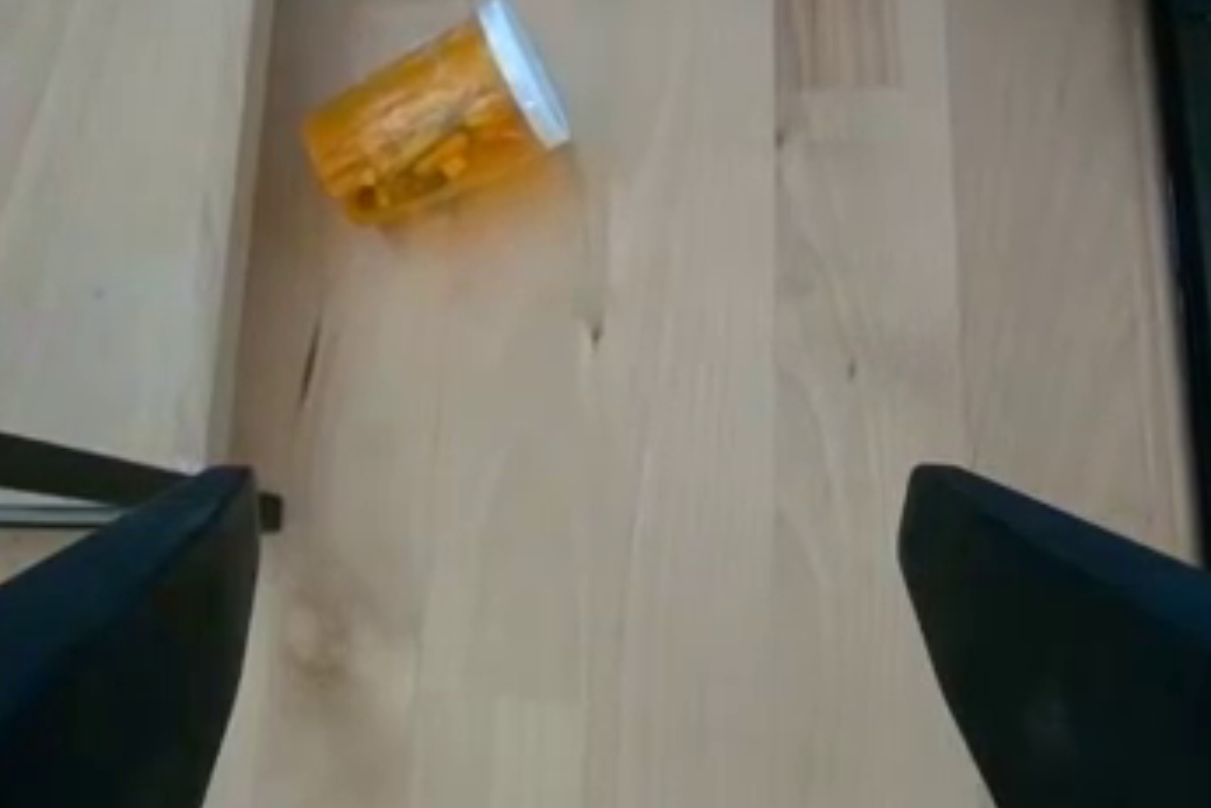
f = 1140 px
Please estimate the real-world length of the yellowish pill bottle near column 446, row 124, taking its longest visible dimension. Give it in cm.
6.9
